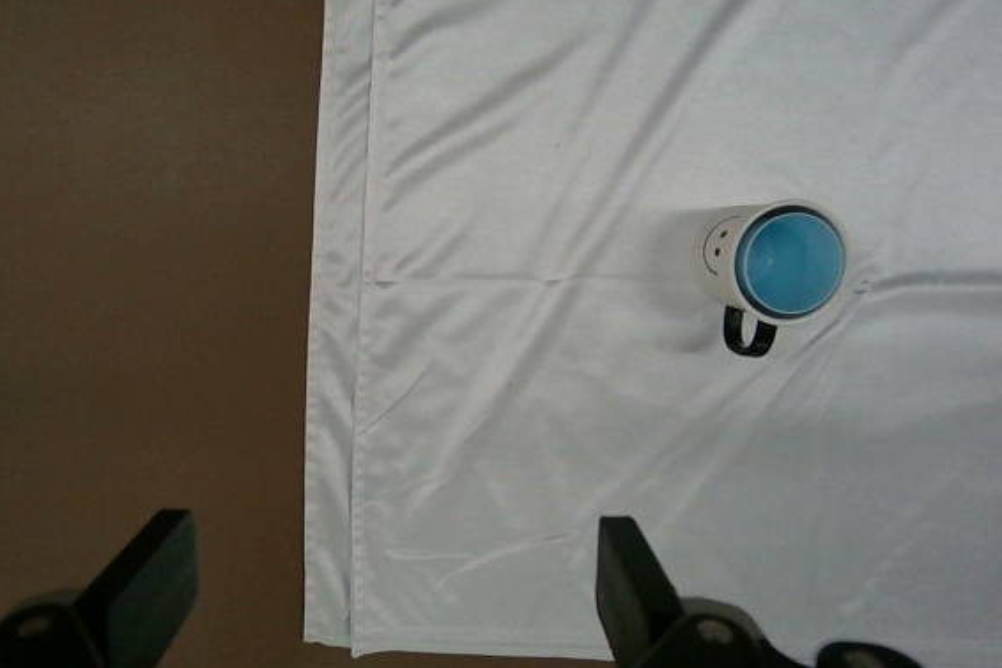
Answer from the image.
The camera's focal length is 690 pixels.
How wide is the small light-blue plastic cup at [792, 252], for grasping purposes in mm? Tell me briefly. Probably around 84 mm.
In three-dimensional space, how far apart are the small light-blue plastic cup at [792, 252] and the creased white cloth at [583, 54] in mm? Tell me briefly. Roughly 232 mm in a straight line.
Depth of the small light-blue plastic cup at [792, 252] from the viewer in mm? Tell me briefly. Looks like 525 mm.
